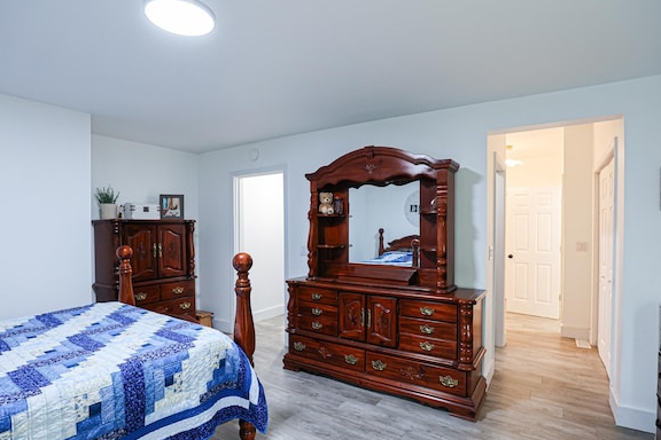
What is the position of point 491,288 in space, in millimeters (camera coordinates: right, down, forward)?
(1517, 645, 3417)

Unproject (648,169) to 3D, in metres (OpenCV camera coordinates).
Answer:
(2.14, -0.34, 2.47)

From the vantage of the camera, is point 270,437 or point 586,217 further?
point 586,217

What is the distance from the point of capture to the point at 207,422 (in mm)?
1887

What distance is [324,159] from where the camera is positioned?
3947 millimetres

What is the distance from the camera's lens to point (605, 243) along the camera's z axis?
369cm

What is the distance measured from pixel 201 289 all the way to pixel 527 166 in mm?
5387

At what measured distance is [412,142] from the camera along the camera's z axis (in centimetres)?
339

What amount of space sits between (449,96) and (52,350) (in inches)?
121

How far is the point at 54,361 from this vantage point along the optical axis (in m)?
1.67

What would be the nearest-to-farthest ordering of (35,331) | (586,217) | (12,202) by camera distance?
(35,331)
(12,202)
(586,217)

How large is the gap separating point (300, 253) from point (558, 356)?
2969 mm

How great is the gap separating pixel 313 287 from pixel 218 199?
2.24m

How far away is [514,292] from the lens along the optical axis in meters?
5.80

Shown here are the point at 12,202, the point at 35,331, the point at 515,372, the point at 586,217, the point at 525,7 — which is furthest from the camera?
the point at 586,217

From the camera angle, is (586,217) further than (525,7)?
Yes

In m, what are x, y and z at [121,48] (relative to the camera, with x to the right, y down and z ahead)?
(-1.20, -0.98, 2.10)

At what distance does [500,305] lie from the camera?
421 centimetres

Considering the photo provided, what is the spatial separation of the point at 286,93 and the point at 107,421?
2329 mm

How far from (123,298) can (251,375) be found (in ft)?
4.74

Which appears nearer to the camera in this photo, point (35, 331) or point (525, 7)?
point (525, 7)

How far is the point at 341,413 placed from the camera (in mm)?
2684

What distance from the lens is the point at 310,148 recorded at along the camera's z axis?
13.3 ft
